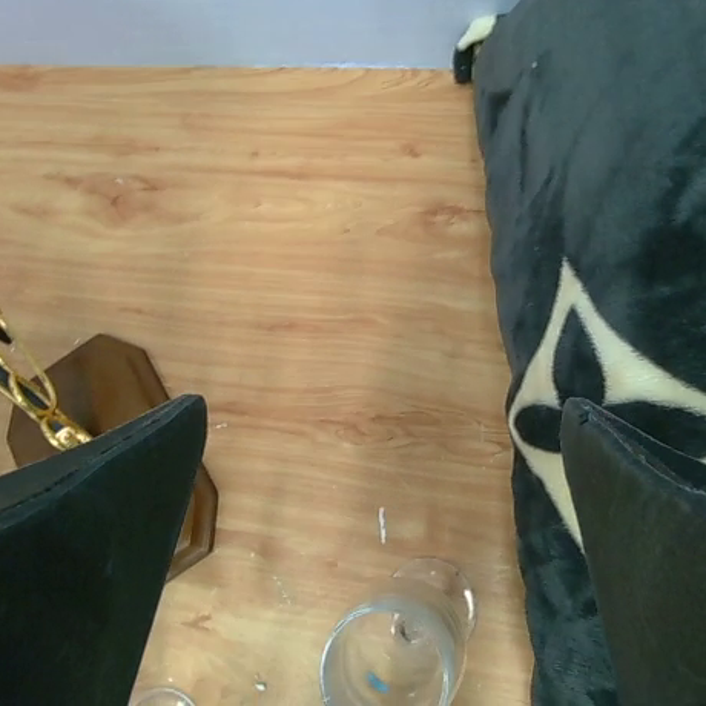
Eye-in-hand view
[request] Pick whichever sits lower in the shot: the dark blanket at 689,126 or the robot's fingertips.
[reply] the robot's fingertips
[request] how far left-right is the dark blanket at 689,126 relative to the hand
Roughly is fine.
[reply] 12 cm right
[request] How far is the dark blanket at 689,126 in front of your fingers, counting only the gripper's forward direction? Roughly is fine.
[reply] 13 cm
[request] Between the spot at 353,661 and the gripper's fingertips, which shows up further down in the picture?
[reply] the spot at 353,661
